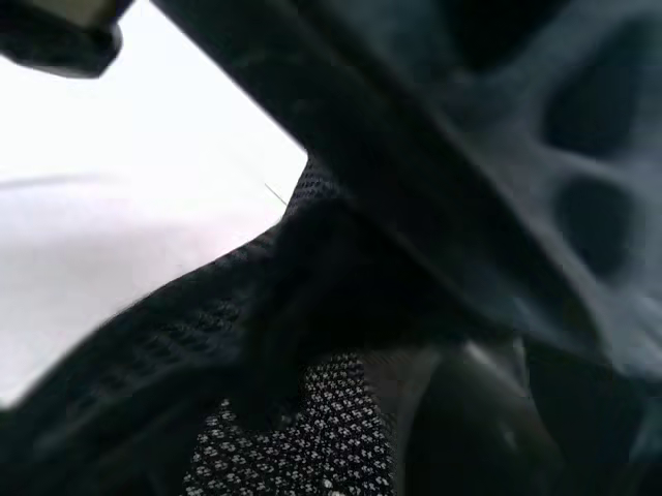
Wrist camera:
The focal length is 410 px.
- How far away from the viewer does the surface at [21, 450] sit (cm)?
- 4.2 cm
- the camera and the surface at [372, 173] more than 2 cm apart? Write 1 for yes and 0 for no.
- 1
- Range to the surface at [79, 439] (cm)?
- 4.4 cm
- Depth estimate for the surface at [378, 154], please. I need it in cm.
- 4.4 cm
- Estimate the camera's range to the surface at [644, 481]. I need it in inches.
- 2.5 in
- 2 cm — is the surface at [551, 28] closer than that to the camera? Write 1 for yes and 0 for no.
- 0
